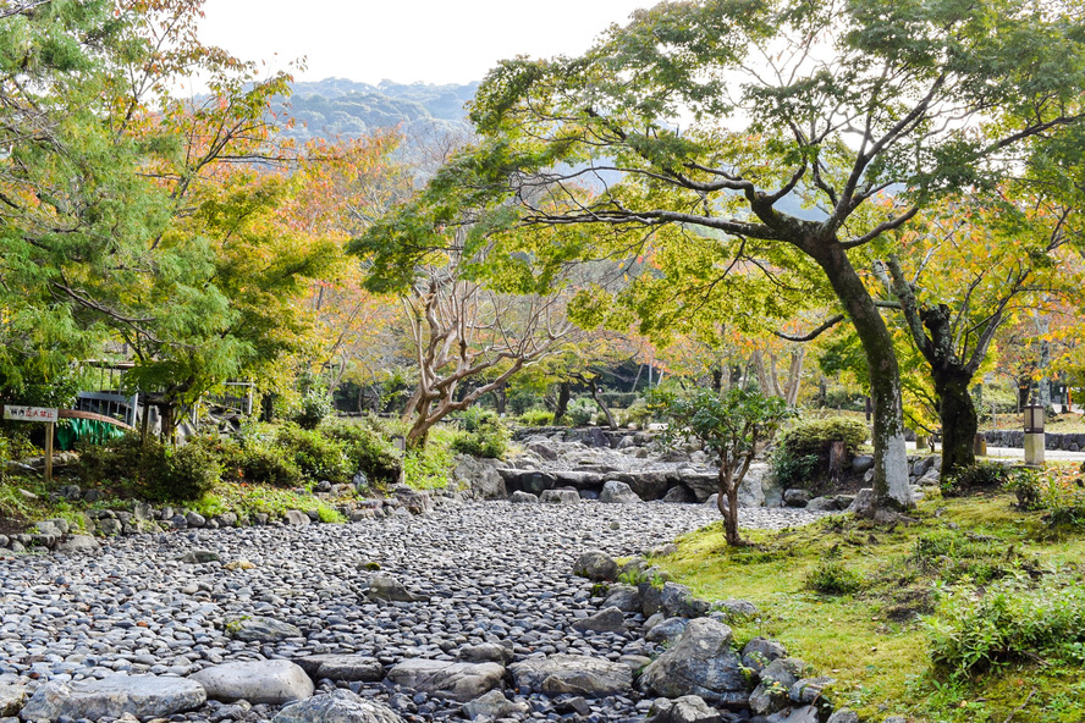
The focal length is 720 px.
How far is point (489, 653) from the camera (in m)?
4.87
